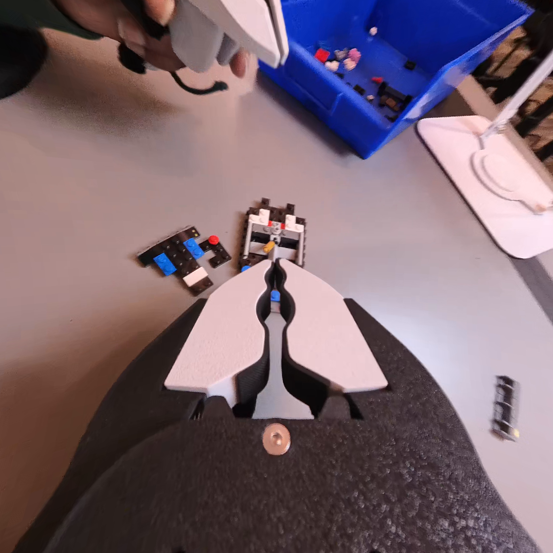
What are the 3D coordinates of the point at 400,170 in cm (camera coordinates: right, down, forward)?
(15.2, -13.0, 28.4)

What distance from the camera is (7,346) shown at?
0.141m

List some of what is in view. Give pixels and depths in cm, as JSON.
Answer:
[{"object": "bin", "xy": [374, 125], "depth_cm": 22.8}, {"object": "flat black plate assembly", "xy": [182, 257], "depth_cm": 17.7}]

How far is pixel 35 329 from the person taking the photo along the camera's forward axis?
0.147 metres

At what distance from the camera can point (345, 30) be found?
36.8 centimetres

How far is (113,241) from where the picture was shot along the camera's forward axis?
0.177 metres

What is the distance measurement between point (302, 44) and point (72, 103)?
0.301 metres

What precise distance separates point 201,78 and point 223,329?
31.4 cm

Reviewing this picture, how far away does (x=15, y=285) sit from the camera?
0.153 metres

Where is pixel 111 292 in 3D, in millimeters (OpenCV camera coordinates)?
(-117, 12, 164)

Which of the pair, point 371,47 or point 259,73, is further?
point 371,47

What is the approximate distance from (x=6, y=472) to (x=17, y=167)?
0.677 ft

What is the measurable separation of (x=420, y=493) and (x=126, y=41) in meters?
0.284

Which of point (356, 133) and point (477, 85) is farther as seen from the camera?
point (477, 85)

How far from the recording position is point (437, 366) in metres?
0.199

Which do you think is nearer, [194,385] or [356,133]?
[194,385]

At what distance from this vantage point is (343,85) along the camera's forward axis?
0.231m

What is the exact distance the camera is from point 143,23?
0.444 feet
